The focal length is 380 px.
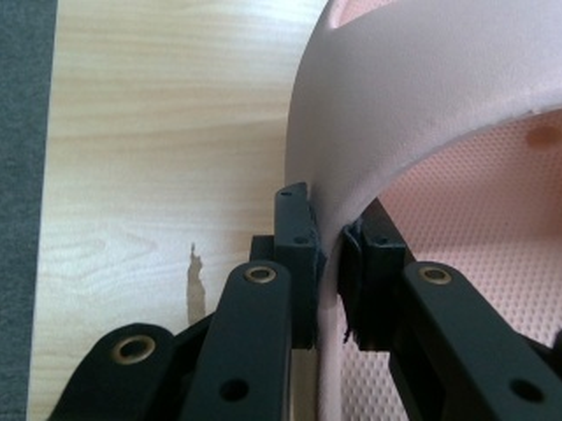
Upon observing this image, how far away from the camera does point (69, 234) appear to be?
19.3cm

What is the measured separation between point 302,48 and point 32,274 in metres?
0.746

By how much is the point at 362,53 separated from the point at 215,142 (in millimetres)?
151

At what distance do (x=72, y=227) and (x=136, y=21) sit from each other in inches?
5.46

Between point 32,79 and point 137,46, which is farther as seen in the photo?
point 32,79

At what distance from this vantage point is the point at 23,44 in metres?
0.911

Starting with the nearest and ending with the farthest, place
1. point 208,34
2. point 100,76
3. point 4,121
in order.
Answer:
point 100,76, point 208,34, point 4,121

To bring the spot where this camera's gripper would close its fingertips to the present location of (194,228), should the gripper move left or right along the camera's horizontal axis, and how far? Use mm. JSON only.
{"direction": "left", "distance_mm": 59}

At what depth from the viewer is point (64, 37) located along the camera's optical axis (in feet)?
0.743

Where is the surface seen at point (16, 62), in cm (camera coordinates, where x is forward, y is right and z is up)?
(89.3, -61.9, 34.8)

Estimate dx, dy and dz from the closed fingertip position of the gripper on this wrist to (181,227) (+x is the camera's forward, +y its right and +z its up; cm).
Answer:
(9.7, -6.5, -0.7)

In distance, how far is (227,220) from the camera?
217 mm

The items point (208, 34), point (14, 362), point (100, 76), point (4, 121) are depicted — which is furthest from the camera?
point (4, 121)

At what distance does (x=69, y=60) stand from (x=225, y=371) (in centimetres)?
23.4

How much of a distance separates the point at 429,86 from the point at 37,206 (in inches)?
35.58

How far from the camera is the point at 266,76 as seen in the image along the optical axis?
0.837 ft

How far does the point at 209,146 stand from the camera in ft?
0.750

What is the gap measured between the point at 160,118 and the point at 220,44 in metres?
0.070

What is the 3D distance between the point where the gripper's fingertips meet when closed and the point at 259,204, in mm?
116

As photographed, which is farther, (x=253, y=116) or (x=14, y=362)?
(x=14, y=362)

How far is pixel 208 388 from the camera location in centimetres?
5.0

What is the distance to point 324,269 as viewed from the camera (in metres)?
0.091

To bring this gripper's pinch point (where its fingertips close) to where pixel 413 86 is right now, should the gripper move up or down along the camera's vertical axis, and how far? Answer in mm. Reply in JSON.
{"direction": "up", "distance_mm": 28}

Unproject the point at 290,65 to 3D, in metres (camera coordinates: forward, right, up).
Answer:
(0.263, 0.007, 0.100)

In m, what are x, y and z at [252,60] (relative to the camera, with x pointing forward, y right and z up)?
(0.256, -0.019, 0.101)

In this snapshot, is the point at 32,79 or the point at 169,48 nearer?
the point at 169,48

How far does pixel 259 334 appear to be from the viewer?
2.34 inches
